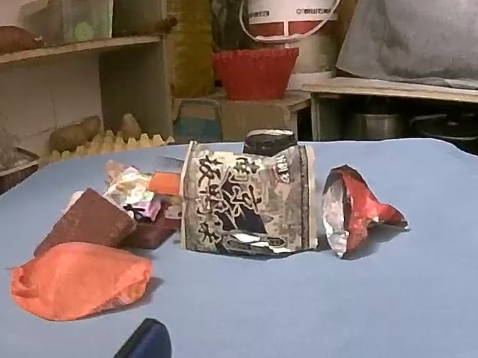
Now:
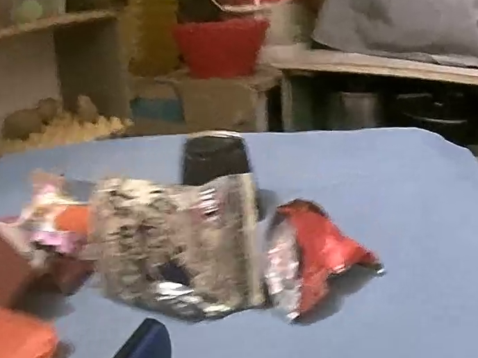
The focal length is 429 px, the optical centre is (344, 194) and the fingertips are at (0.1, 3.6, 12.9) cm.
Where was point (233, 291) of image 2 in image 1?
[296, 235]
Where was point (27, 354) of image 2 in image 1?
[127, 279]
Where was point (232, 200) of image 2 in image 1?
[299, 163]
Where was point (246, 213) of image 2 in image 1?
[309, 174]
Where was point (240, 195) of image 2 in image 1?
[304, 160]
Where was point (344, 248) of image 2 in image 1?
[379, 207]
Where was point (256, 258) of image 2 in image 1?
[315, 209]
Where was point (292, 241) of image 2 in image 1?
[342, 197]
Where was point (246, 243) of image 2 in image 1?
[309, 197]
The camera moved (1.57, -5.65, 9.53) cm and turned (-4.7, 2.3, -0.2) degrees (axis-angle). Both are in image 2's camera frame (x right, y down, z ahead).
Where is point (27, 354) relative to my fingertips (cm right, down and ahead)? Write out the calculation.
Same point in image 1: (127, 279)
Lens distortion: too large to triangulate
Estimated depth ≈ 19.4 cm
Right of the camera ≈ -19.3 cm
Down from the camera ≈ 9.8 cm
From the fingertips = (right, down, depth) - fingertips = (-19.3, 9.8, 19.4) - (0.1, 3.6, 12.9) = (-19.4, 6.2, 6.5) cm
Between the fingers? no
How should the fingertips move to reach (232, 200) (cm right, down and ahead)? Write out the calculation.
Same point in image 1: (299, 163)
Lens distortion: small
Corrected for the turn = (299, 163) rotated by (4.7, -2.3, 0.2) degrees = (281, 127)
Disparity in y = 127 - 200 = -73 px
Pixels from centre = 127 - 194 = -67 px
Depth = (focal length × move down - pixels from centre × move ahead) / disparity = (429 × (-5.65) - (-67) × 9.53) / (-73) = (-2423.85 - (-638.51)) / (-73) = -1785.34 / (-73) = 24.5 cm
Right of the camera = (x - centre x) × depth / focal length = (232 - 344) × 24.5 / 429 = -6.4 cm
Down from the camera = (y - centre y) × depth / focal length = (200 - 194) × 24.5 / 429 = 0.3 cm
From the fingertips = (right, down, depth) - fingertips = (-6.4, 0.3, 24.5) - (0.1, 3.6, 12.9) = (-6.5, -3.3, 11.6) cm
Between the fingers? no
